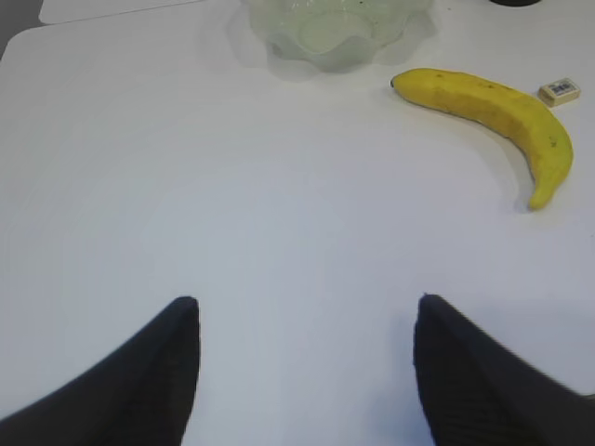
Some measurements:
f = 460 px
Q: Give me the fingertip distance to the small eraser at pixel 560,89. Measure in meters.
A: That's about 0.448 meters.
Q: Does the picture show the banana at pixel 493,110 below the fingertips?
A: No.
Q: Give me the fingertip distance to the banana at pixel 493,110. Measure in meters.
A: That's about 0.377 meters.
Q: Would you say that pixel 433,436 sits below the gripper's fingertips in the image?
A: Yes.
